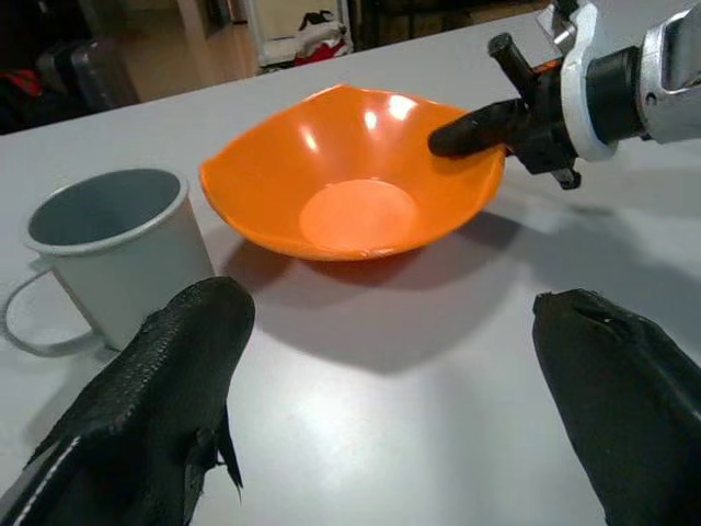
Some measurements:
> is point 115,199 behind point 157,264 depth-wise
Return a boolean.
True
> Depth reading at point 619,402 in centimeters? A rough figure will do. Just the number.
7
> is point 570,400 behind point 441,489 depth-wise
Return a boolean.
False
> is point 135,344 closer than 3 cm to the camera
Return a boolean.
False
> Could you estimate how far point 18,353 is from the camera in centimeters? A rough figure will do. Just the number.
26
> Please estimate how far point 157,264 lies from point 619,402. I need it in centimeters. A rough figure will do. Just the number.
20
